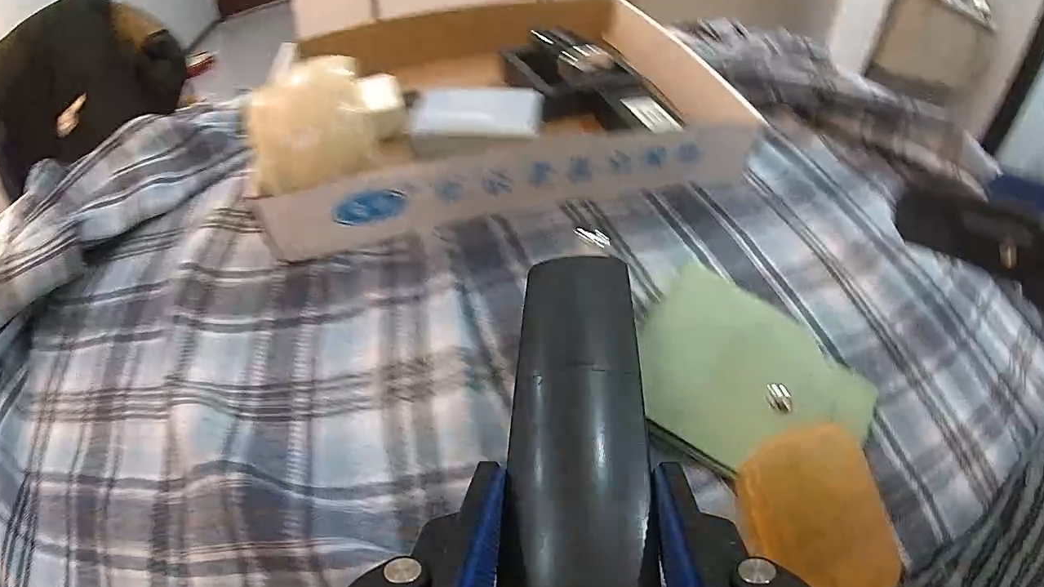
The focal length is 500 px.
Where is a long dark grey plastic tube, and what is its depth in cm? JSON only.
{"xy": [578, 449], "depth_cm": 11.5}
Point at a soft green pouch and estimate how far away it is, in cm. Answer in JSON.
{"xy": [742, 367], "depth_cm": 17.2}
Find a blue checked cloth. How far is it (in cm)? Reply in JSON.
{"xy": [211, 408], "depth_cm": 14.4}
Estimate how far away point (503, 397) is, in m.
0.167
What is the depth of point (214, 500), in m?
0.122
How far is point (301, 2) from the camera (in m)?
1.114
